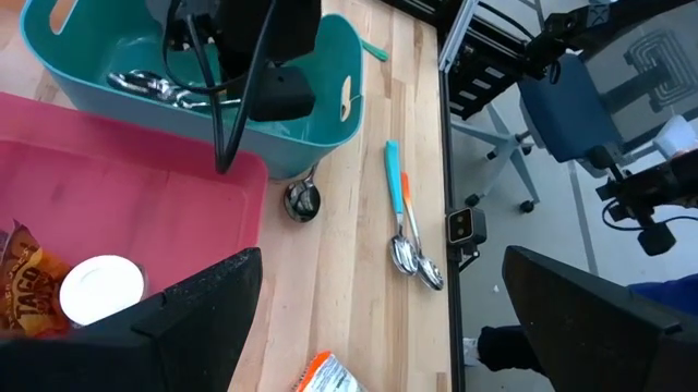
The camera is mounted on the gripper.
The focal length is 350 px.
- L/R of the food packet @ 33,271 w.r.t. gripper: left
- the food packet @ 33,271 ahead of fingertips along the tool axis (cm): 10.1
